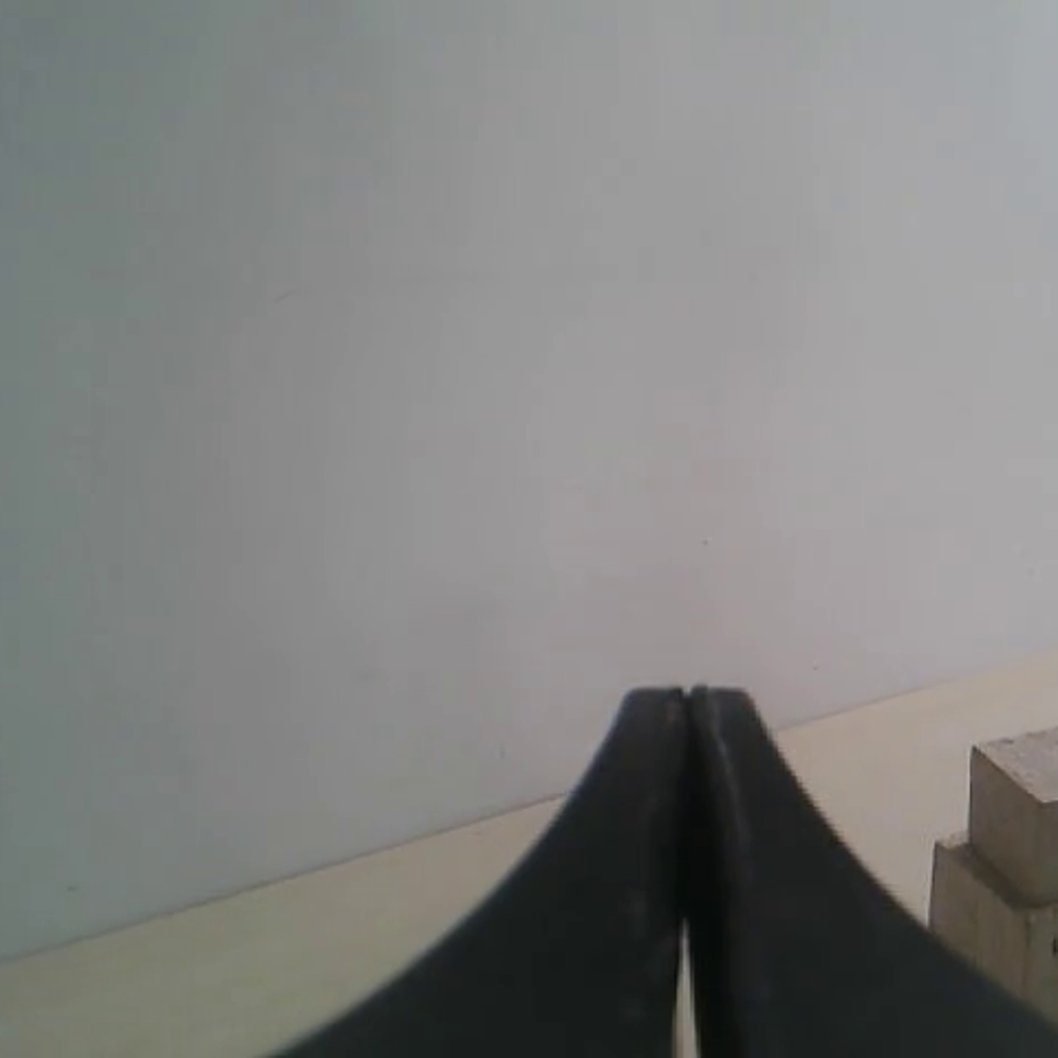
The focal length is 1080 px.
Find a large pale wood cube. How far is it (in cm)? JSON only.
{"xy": [1050, 803], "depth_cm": 35.3}
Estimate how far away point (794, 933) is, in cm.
7.2
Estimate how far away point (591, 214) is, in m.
0.637
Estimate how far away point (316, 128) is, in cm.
55.9
